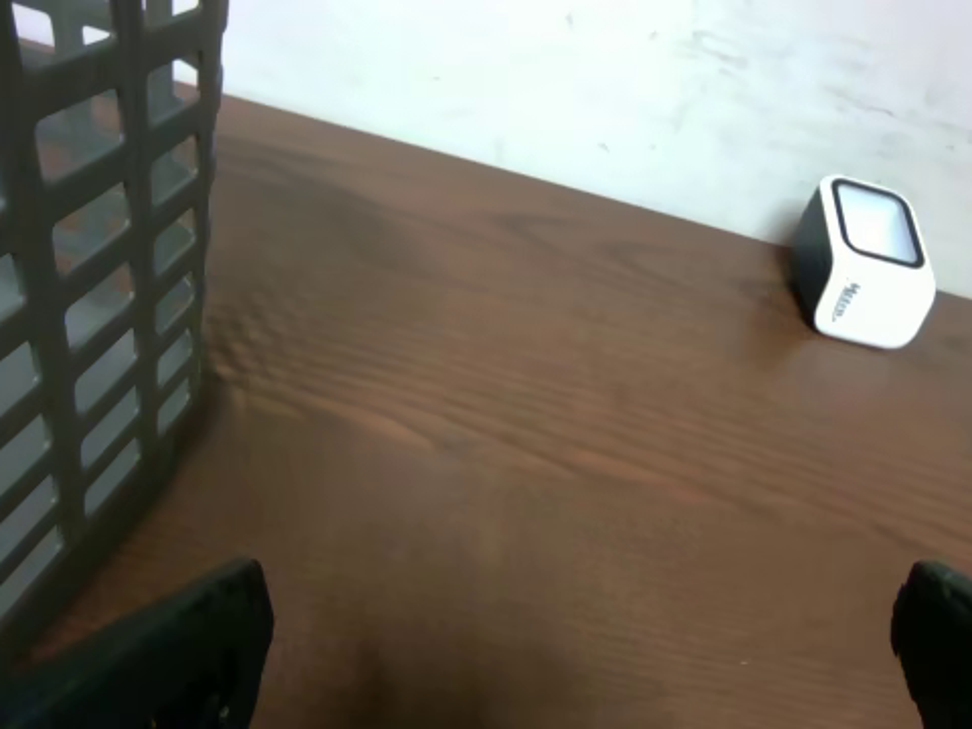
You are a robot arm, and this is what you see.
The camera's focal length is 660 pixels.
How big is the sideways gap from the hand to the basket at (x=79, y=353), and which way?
left by 12.2 centimetres
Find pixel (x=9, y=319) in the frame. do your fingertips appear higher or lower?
lower
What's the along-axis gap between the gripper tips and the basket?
7.5 centimetres
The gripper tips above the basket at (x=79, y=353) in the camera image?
no
